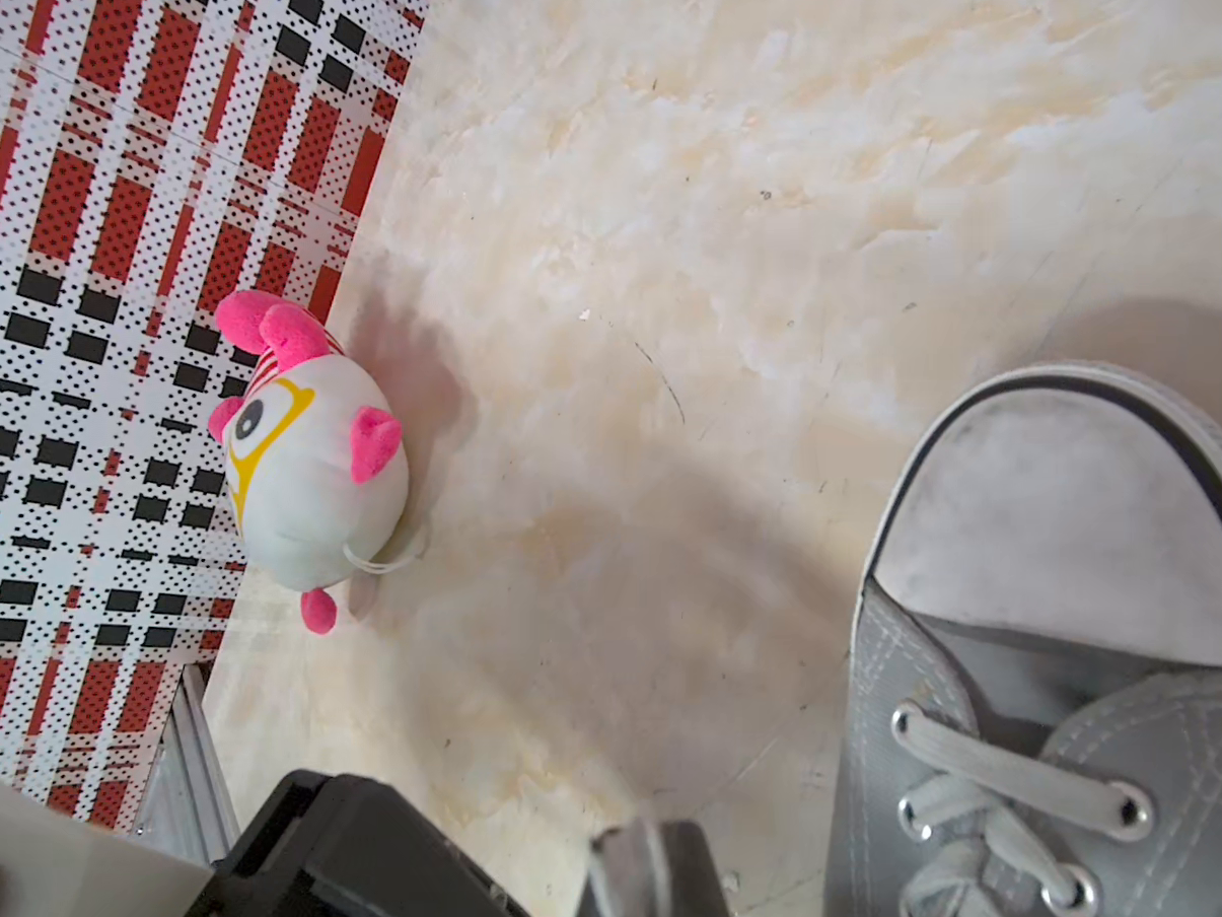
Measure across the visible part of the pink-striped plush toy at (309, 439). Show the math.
Real size: about 16.0 cm
Edges: (271, 294), (347, 580)
Apparent size = sqrt((347 - 271)^2 + (580 - 294)^2) = 296 px
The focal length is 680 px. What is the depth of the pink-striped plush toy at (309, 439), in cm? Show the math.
Depth = focal length * real size / apparent size = 680 * 16.0 / 296 = 36.8 cm
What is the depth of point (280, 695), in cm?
47.7
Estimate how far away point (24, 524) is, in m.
0.53
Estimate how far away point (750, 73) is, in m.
0.27
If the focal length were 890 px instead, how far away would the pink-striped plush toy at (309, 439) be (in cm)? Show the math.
Depth = focal length * real size / apparent size = 890 * 16.0 / 296 = 48.1 cm
